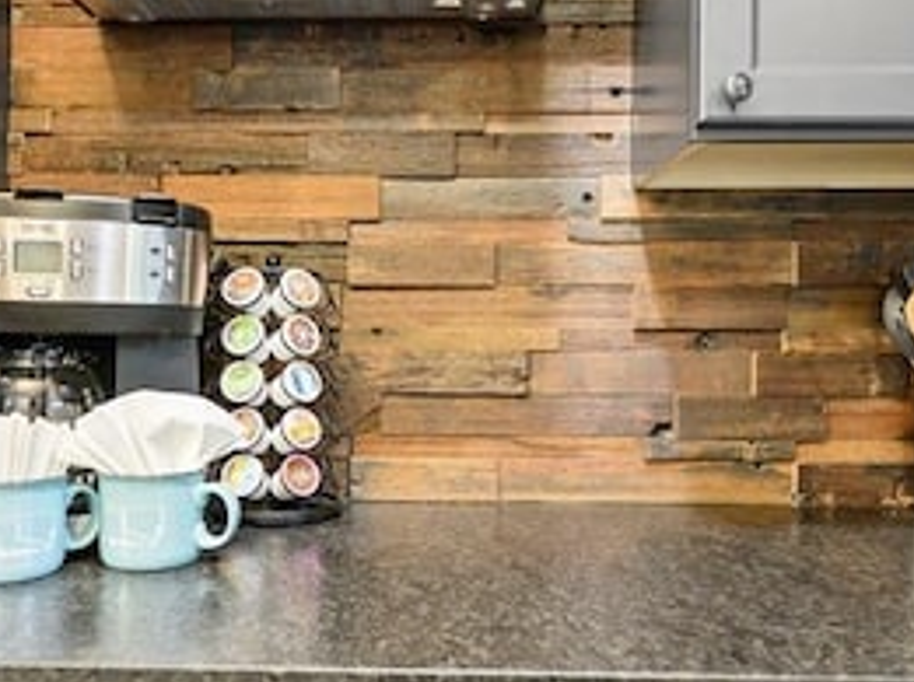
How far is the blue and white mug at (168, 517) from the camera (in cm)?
96.2
